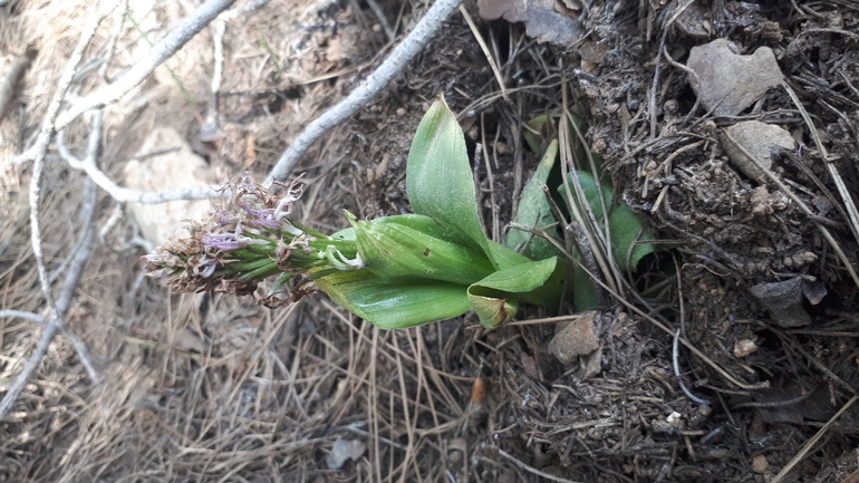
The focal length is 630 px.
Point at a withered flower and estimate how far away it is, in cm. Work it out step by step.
Pixel: (252, 247)
Edge pixels: (143, 258), (353, 242)
Size in the image = √((353 − 143)² + (258 − 242)²) = 211 px
Physical size ≈ 9.6 cm
Depth = focal length × physical size ÷ size in the image = 630 × 9.6 ÷ 211 = 28.7 cm
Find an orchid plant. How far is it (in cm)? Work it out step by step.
Pixel: (368, 250)
Edge pixels: (144, 257), (559, 253)
Size in the image = √((559 − 144)² + (257 − 253)²) = 415 px
Physical size ≈ 20.4 cm
Depth = focal length × physical size ÷ size in the image = 630 × 20.4 ÷ 415 = 31.0 cm
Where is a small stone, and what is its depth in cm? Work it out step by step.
Pixel: (731, 76)
Edge pixels: (689, 76), (781, 76)
Size in the image = 781 − 689 = 92 px
Physical size ≈ 4.4 cm
Depth = focal length × physical size ÷ size in the image = 630 × 4.4 ÷ 92 = 30.1 cm
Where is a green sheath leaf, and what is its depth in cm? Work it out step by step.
Pixel: (444, 176)
Edge pixels: (431, 107), (495, 266)
Size in the image = √((495 − 431)² + (266 − 107)²) = 171 px
Physical size ≈ 8.7 cm
Depth = focal length × physical size ÷ size in the image = 630 × 8.7 ÷ 171 = 32.1 cm
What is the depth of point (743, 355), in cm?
29.4
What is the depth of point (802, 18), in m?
0.290
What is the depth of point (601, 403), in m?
0.322
